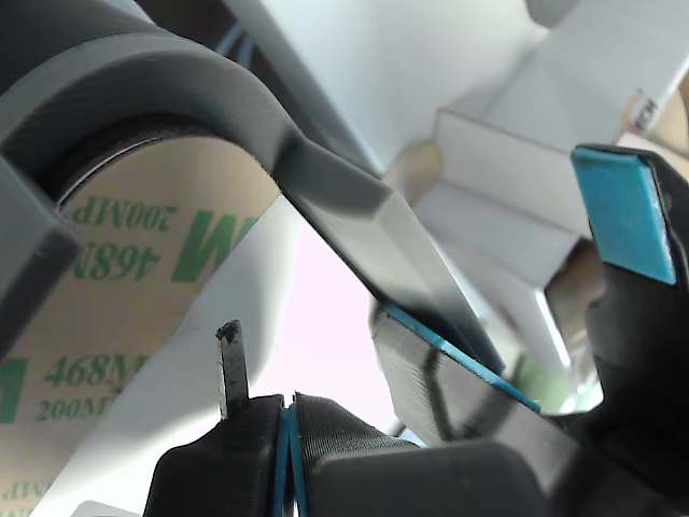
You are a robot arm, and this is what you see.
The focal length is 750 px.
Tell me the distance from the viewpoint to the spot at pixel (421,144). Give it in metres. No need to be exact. 0.31 metres
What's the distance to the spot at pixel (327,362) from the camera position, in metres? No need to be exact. 0.15 metres
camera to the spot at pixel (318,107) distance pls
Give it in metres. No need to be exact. 0.27 metres
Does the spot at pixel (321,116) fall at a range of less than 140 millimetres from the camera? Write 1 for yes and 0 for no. 0
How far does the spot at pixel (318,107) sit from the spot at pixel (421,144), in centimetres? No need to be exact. 6 centimetres
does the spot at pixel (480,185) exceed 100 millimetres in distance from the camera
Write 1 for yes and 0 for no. 1
